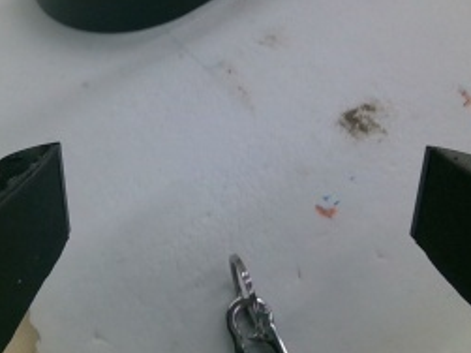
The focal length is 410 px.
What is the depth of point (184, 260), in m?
0.181
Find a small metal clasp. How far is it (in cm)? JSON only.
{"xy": [250, 316], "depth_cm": 16.3}
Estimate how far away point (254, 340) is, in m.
0.160
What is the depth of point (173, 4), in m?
0.254
